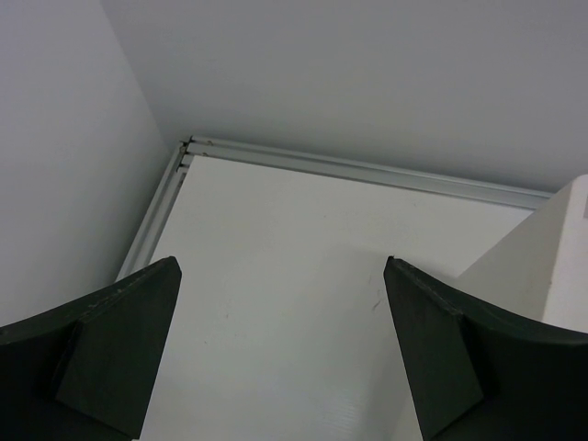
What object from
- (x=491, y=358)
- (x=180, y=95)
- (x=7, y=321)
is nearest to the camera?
(x=491, y=358)

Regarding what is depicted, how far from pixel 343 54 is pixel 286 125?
17.8 centimetres

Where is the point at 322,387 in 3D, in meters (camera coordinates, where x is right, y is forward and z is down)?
(0.034, 0.475, 0.221)

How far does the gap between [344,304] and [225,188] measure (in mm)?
282

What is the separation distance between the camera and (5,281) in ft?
1.429

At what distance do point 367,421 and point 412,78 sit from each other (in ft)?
1.545

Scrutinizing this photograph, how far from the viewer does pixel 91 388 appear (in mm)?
87

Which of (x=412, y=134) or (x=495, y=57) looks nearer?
(x=495, y=57)

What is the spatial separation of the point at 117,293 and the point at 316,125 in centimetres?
57.0

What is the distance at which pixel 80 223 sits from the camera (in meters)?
0.547

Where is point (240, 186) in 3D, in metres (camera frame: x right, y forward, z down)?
(-0.100, 0.632, -0.061)

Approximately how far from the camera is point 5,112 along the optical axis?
0.398 meters

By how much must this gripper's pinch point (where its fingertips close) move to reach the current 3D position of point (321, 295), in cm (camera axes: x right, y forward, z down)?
(4.2, 38.7, 9.3)

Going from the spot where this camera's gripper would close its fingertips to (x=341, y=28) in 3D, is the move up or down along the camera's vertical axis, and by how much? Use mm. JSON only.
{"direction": "up", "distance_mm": 273}

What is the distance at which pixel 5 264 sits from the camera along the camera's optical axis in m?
0.432

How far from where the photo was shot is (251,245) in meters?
0.575

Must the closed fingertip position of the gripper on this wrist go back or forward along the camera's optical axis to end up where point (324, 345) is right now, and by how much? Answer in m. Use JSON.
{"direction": "forward", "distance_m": 0.352}

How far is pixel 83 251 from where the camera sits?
1.850 feet

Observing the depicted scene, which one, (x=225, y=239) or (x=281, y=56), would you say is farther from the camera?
(x=225, y=239)

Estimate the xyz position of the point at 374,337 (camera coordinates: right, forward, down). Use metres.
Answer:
(0.109, 0.507, 0.165)

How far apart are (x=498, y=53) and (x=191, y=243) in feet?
1.677

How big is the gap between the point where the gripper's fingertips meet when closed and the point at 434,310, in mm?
69

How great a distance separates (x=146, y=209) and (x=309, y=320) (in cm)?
42.0

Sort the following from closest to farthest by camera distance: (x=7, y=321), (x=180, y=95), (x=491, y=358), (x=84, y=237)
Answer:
(x=491, y=358) < (x=7, y=321) < (x=84, y=237) < (x=180, y=95)

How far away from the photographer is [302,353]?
49.6 cm

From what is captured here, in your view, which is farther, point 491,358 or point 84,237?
point 84,237

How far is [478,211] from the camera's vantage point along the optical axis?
0.606m
